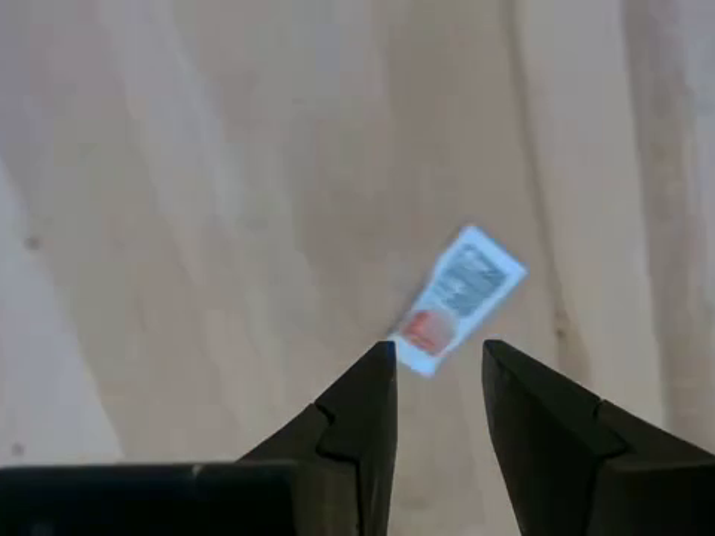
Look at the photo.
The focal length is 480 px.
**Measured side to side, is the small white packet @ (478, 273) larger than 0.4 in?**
Yes

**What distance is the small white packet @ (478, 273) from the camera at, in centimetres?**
19.6 cm

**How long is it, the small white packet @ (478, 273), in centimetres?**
6.2 cm

